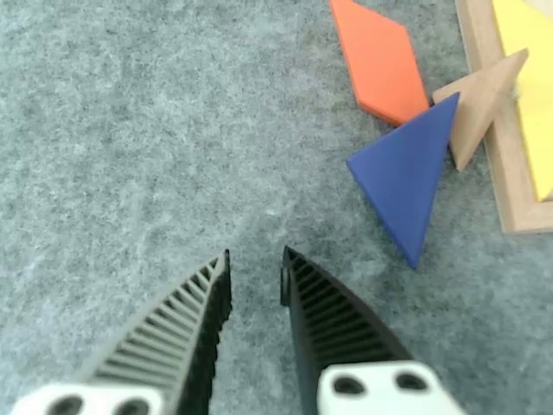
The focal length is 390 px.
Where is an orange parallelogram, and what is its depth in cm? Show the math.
Location: (378, 56)
Endpoints: (348, 67), (412, 49)
Span in the image = sqrt((412 - 348)^2 + (67 - 49)^2) = 66 px
Actual span ≈ 2.6 cm
Depth = focal length * actual span / span in the image = 390 * 2.6 / 66 = 15.4 cm
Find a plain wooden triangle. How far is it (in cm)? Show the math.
Location: (479, 103)
Endpoints: (449, 84), (496, 112)
Span in the image = sqrt((496 - 449)^2 + (112 - 84)^2) = 55 px
Actual span ≈ 2.1 cm
Depth = focal length * actual span / span in the image = 390 * 2.1 / 55 = 14.9 cm
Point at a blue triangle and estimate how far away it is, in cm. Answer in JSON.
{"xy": [406, 172], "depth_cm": 14.3}
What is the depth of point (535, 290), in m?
0.145
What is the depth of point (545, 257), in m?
0.147
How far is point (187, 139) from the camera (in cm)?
16.4
